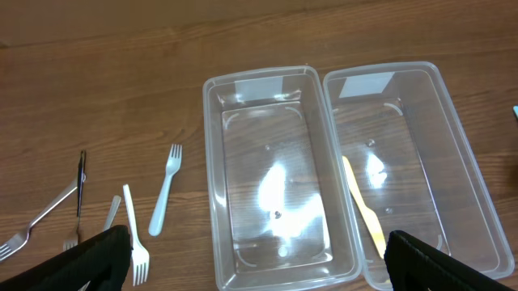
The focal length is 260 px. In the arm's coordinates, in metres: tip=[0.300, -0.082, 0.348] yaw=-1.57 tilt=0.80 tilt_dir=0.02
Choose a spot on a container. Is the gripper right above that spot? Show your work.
Container: at (286, 242)
Where the gripper would land: (261, 240)
Gap right in the image ≈ 0.041 m
Gap up in the image ≈ -0.003 m
Image right, in the arm's axes = (cos(yaw), sin(yaw)) = (cos(-1.57), sin(-1.57)) = (0.001, -1.000)
Image up, in the arm's axes = (-sin(yaw), cos(yaw)) = (1.000, 0.001)
Move = gap right * image right + gap up * image up = 0.041 * (0.001, -1.000) + (-0.003) * (1.000, 0.001) = (-0.003, -0.041) m
New position = tip + move = (0.300, -0.082) + (-0.003, -0.041) = (0.297, -0.123) m
Length of the move = sqrt((-0.003)^2 + (-0.041)^2) = 0.041 m
Lined up (within 0.02 m)? 0.041 >= 0.02, so no
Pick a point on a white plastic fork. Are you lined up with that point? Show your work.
White plastic fork: at (173, 164)
Where the gripper would land: (261, 240)
Gap right in the image ≈ -0.161 m
Gap up in the image ≈ 0.127 m
Image right, in the arm's axes = (cos(yaw), sin(yaw)) = (cos(-1.57), sin(-1.57)) = (0.001, -1.000)
Image up, in the arm's axes = (-sin(yaw), cos(yaw)) = (1.000, 0.001)
Move = gap right * image right + gap up * image up = -0.161 * (0.001, -1.000) + 0.127 * (1.000, 0.001) = (0.127, 0.161) m
New position = tip + move = (0.300, -0.082) + (0.127, 0.161) = (0.427, 0.079) m
Length of the move = sqrt(0.127^2 + 0.161^2) = 0.205 m
Lined up (within 0.02 m)? 0.205 >= 0.02, so no
